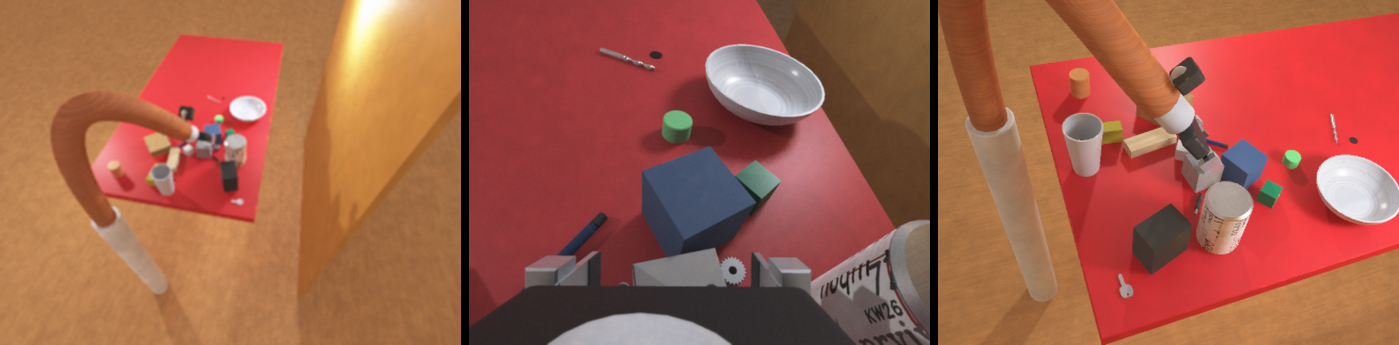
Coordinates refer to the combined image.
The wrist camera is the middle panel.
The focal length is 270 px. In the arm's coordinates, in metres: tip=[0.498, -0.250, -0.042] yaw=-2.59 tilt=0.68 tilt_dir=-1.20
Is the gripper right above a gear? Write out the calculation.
Gear: pixel (733, 269)
Going straight down, the gripper lands at: (675, 274)
Error right in the picture ≈ 0.048 m
Error up in the picture ≈ 0.019 m
Picture right, in the arm's axes = (cos(yaw), sin(yaw)) = (cos(-2.59), sin(-2.59)) = (-0.852, -0.524)
Picture up, in the arm's axes = (-sin(yaw), cos(yaw)) = (0.524, -0.852)
Move = error right × picture right + error up × picture up = 0.048 × (-0.852, -0.524) + 0.019 × (0.524, -0.852) = (-0.031, -0.041) m
New position = tip + move = (0.498, -0.250) + (-0.031, -0.041) = (0.467, -0.291) m
Length of the move = √((-0.031)² + (-0.041)²) = 0.051 m
Lined up (within 0.02 m)? 0.051 ≥ 0.02, so no
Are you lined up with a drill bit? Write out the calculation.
Drill bit: pixel (625, 58)
Going straight down, the gripper lands at: (675, 274)
Error right in the picture ≈ -0.082 m
Error up in the picture ≈ 0.305 m
Picture right, in the arm's axes = (cos(yaw), sin(yaw)) = (cos(-2.59), sin(-2.59)) = (-0.852, -0.524)
Picture up, in the arm's axes = (-sin(yaw), cos(yaw)) = (0.524, -0.852)
Move = error right × picture right + error up × picture up = -0.082 × (-0.852, -0.524) + 0.305 × (0.524, -0.852) = (0.230, -0.217) m
New position = tip + move = (0.498, -0.250) + (0.230, -0.217) = (0.728, -0.467) m
Length of the move = √(0.230² + (-0.217)²) = 0.316 m
Lined up (within 0.02 m)? 0.316 ≥ 0.02, so no
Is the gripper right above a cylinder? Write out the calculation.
Cylinder: pixel (676, 126)
Going straight down, the gripper lands at: (675, 274)
Error right in the picture ≈ -0.005 m
Error up in the picture ≈ 0.162 m
Picture right, in the arm's axes = (cos(yaw), sin(yaw)) = (cos(-2.59), sin(-2.59)) = (-0.852, -0.524)
Picture up, in the arm's axes = (-sin(yaw), cos(yaw)) = (0.524, -0.852)
Move = error right × picture right + error up × picture up = -0.005 × (-0.852, -0.524) + 0.162 × (0.524, -0.852) = (0.089, -0.135) m
New position = tip + move = (0.498, -0.250) + (0.089, -0.135) = (0.587, -0.385) m
Length of the move = √(0.089² + (-0.135)²) = 0.162 m
Lined up (within 0.02 m)? 0.162 ≥ 0.02, so no
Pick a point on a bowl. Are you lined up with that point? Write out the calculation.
Bowl: pixel (763, 84)
Going straight down, the gripper lands at: (675, 274)
Error right in the picture ≈ 0.115 m
Error up in the picture ≈ 0.293 m
Picture right, in the arm's axes = (cos(yaw), sin(yaw)) = (cos(-2.59), sin(-2.59)) = (-0.852, -0.524)
Picture up, in the arm's axes = (-sin(yaw), cos(yaw)) = (0.524, -0.852)
Move = error right × picture right + error up × picture up = 0.115 × (-0.852, -0.524) + 0.293 × (0.524, -0.852) = (0.056, -0.310) m
New position = tip + move = (0.498, -0.250) + (0.056, -0.310) = (0.554, -0.560) m
Length of the move = √(0.056² + (-0.310)²) = 0.315 m
Lined up (within 0.02 m)? 0.315 ≥ 0.02, so no
